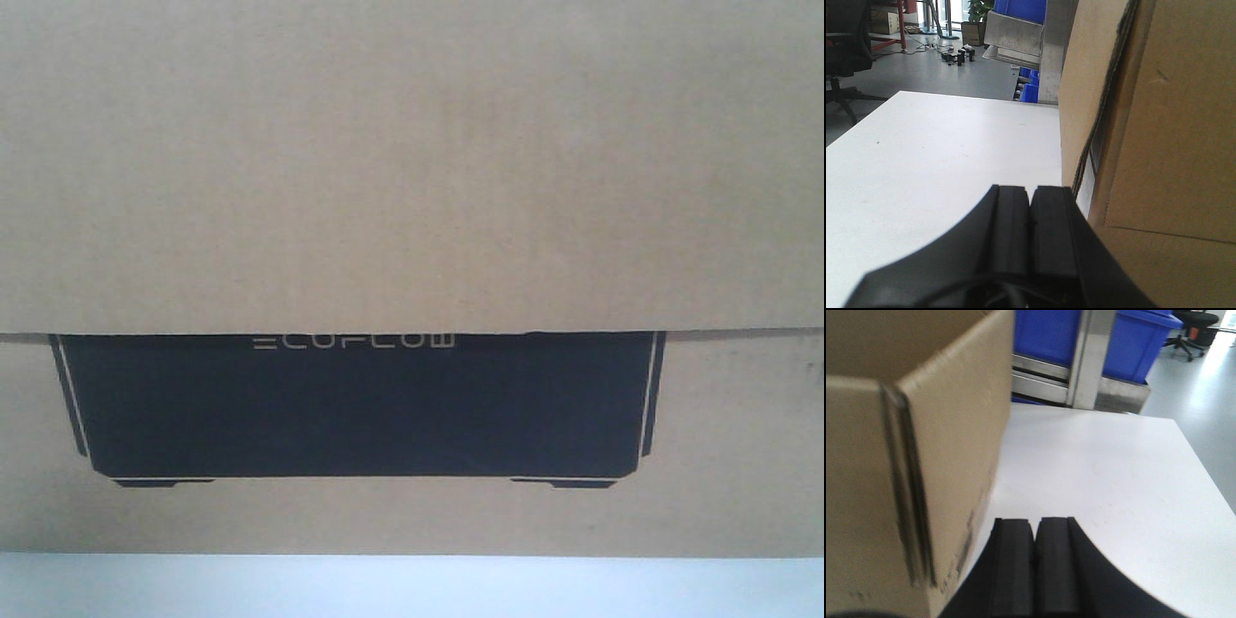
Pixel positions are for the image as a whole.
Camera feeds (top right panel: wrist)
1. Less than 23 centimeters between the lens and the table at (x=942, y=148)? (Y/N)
N
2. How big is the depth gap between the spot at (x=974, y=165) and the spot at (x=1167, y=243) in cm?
29.5
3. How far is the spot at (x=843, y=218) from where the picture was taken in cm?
35.5
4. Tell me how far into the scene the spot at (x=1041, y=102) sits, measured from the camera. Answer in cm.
75.3
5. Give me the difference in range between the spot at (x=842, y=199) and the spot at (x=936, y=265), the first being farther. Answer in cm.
31.7
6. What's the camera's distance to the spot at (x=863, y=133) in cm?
53.8
